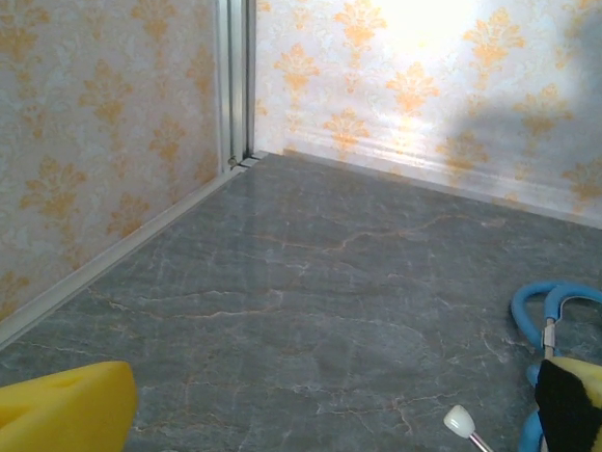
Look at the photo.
Say how far the tool tip is from the blue stethoscope at (556, 292).
=> Approx. 24.6cm
